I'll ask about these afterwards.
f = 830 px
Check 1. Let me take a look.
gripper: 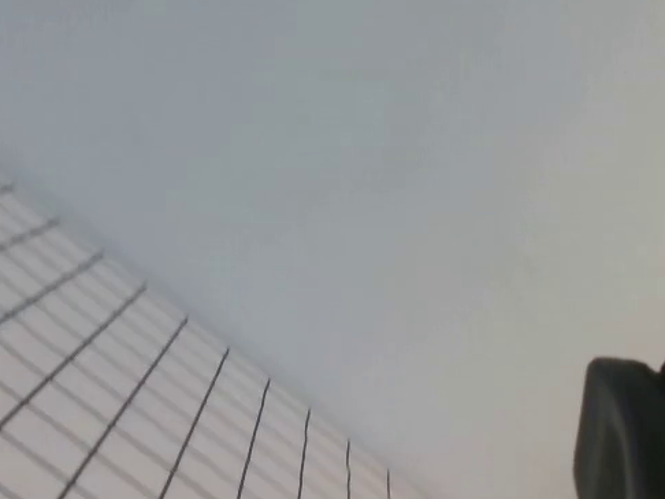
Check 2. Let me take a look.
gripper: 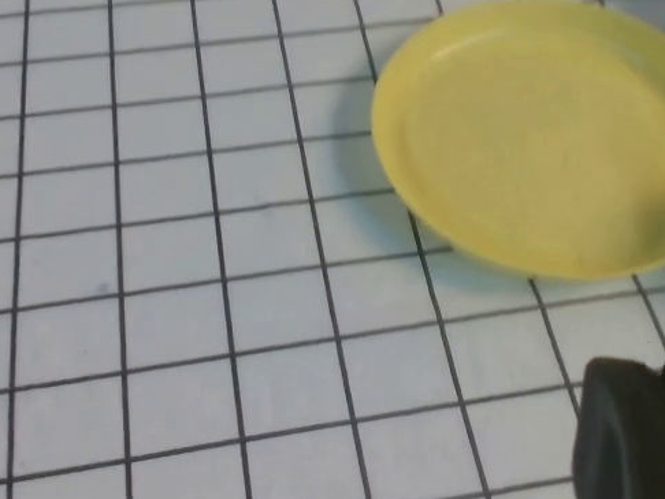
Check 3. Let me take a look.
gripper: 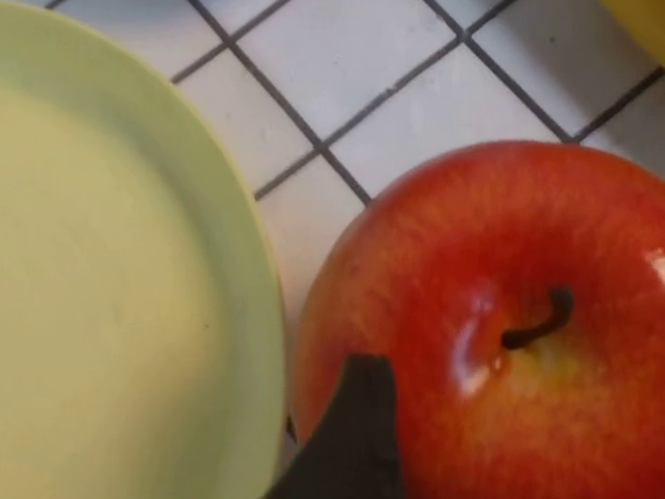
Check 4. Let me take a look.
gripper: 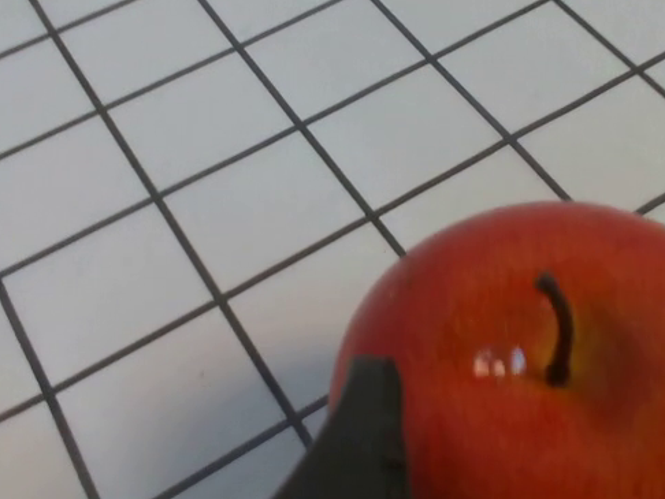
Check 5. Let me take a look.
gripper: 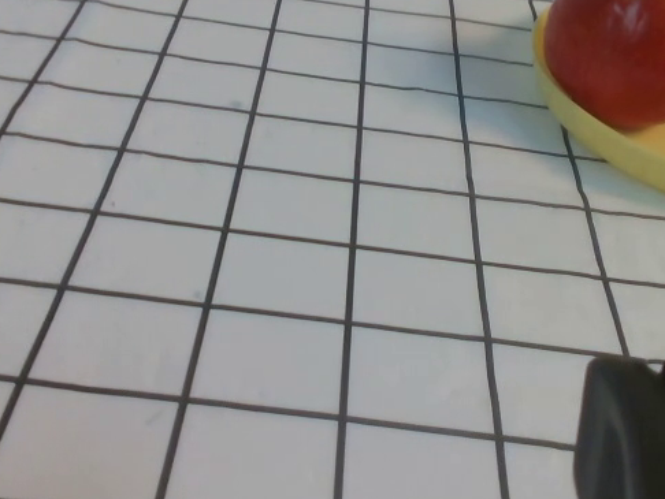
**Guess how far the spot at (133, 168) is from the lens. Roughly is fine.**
~13 inches.

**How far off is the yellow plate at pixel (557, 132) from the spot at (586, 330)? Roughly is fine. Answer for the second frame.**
~5 inches.

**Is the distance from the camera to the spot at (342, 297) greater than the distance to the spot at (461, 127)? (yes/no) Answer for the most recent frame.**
No.

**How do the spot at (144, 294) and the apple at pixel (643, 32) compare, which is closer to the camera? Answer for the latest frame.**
The spot at (144, 294).

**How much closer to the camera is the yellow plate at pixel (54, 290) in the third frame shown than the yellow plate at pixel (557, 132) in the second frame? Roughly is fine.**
9 inches.

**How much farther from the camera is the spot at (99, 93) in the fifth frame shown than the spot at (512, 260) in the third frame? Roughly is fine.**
9 inches.

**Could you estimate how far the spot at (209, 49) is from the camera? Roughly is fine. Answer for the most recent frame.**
~16 inches.

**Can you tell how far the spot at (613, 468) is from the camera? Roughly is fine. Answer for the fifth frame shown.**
~3 inches.

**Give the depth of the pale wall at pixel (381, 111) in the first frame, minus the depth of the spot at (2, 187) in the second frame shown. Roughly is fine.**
10 inches.

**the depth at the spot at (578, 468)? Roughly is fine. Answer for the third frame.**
~4 inches.

